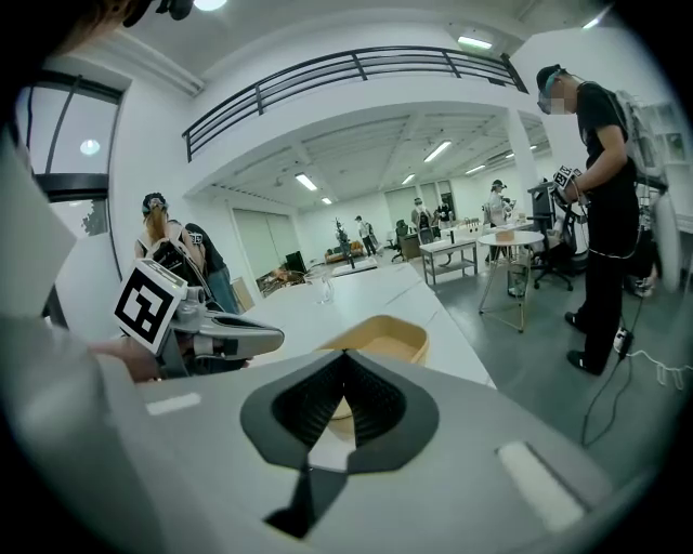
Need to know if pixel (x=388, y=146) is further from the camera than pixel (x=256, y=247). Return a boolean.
False
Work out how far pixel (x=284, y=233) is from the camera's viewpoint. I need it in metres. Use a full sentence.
The camera is separated from pixel (x=284, y=233) by 4.91 meters.
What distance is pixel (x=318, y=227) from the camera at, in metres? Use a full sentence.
Relative to the camera, pixel (x=318, y=227) sits at a depth of 4.81 meters.
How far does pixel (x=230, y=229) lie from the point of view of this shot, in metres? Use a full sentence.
The z-distance from the camera to pixel (x=230, y=229) is 2.95 meters.
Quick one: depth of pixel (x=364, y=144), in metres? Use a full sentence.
The distance between the camera and pixel (x=364, y=144) comes out to 2.76 meters.
